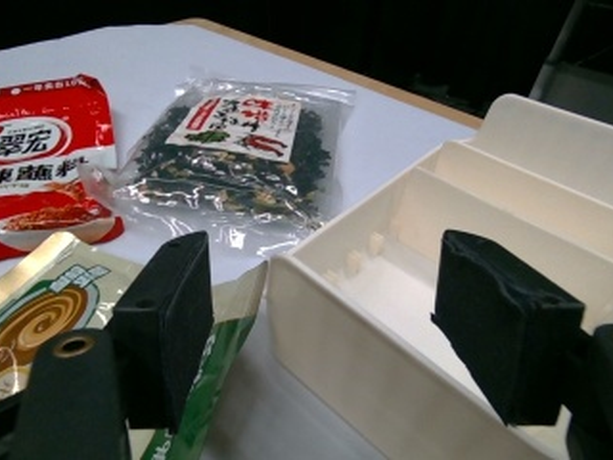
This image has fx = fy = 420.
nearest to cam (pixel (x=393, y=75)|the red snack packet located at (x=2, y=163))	red snack packet located at (x=2, y=163)
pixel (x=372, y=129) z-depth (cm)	44
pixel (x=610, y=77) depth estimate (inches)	57
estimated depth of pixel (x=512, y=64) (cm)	193
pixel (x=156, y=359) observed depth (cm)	7
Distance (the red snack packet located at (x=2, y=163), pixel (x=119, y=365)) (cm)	35
